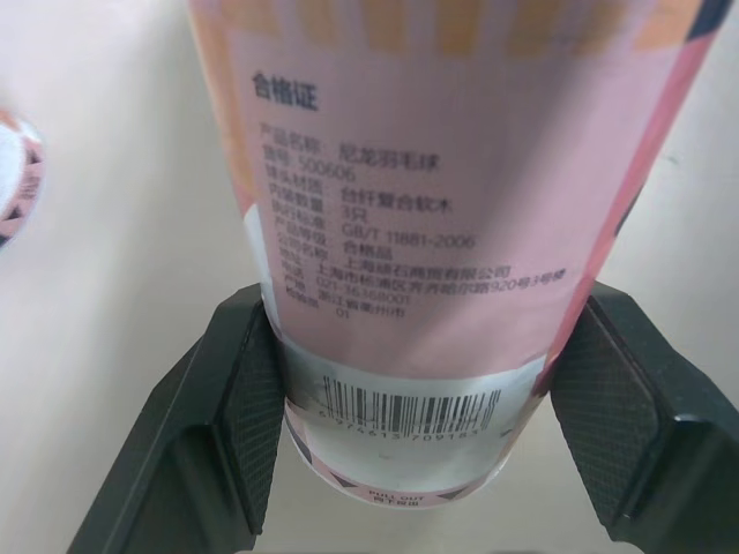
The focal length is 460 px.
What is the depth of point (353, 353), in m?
0.061
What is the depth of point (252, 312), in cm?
7.0
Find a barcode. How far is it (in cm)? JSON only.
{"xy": [409, 416], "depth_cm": 6.5}
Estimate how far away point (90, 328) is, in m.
0.136
